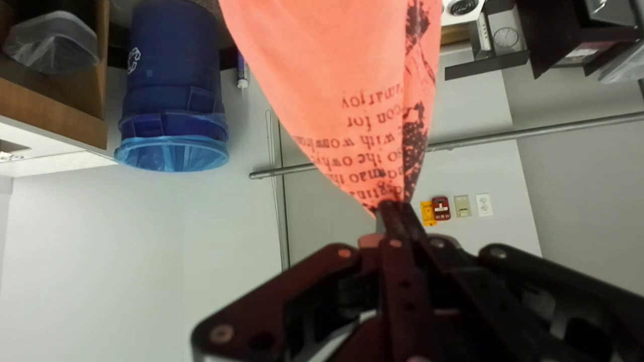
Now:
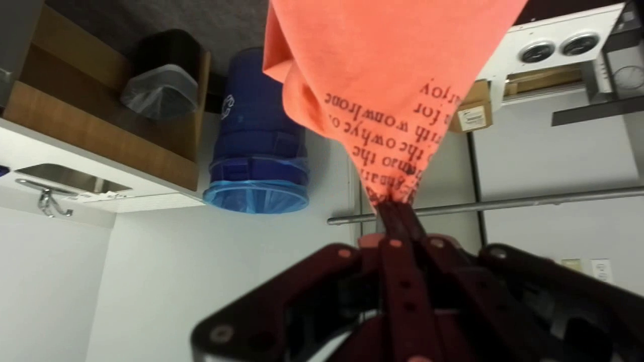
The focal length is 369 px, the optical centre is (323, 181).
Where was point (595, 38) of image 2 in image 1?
[475, 1]
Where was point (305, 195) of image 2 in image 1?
[224, 150]
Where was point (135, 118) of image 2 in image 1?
[24, 72]
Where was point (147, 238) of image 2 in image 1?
[53, 203]
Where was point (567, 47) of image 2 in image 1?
[453, 7]
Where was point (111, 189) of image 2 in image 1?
[4, 150]
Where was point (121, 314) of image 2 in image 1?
[31, 284]
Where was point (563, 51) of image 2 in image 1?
[450, 11]
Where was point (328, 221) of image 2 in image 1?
[250, 176]
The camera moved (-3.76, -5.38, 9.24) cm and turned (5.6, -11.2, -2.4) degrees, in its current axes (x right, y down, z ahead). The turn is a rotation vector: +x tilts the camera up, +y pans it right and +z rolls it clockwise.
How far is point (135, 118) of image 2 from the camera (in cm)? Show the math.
Same point in image 1: (24, 72)
Lens distortion: small
With the camera's turn undone = (24, 72) rotated by (-5.6, 11.2, 2.4) degrees = (137, 112)
Disparity in y = 112 − 118 = -6 px, too small to triangulate
Depth ≈ 210.9 cm
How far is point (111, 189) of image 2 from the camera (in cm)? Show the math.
Same point in image 1: (4, 150)
Lens distortion: small
With the camera's turn undone = (4, 150) rotated by (-5.6, 11.2, 2.4) degrees = (115, 178)
Disparity in y = 178 − 189 = -11 px
Pixels from centre = 178 − 181 = -3 px
Depth = (focal length × move down − pixels from centre × move ahead) / disparity = (369 × (-5.38) − (-3) × 9.24) / (-11) = (-1985.22 − (-27.72)) / (-11) = -1957.5 / (-11) = 178.0 cm
